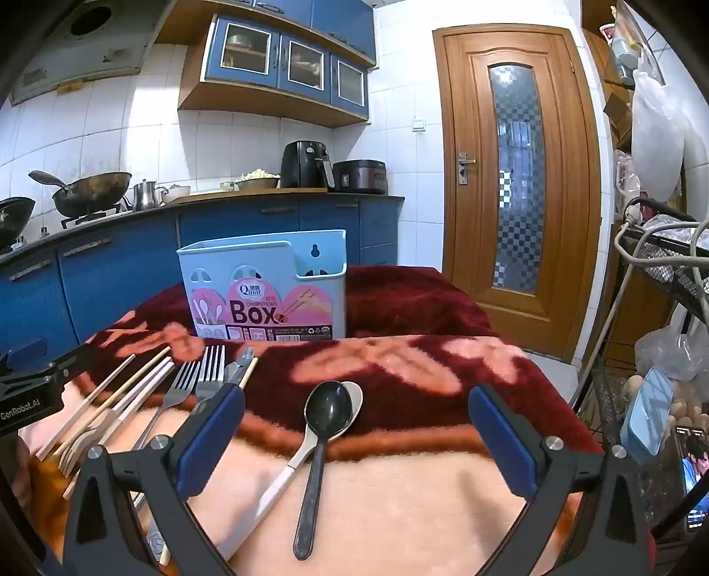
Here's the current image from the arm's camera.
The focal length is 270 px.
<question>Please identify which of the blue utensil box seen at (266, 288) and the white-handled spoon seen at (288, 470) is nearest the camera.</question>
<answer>the white-handled spoon</answer>
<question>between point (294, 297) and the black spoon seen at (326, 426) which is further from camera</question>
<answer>point (294, 297)</answer>
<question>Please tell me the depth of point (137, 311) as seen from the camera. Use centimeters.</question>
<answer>approx. 36.6 centimetres</answer>
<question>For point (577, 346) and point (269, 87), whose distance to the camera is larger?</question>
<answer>point (577, 346)</answer>
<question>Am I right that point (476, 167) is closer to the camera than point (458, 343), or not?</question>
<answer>no</answer>
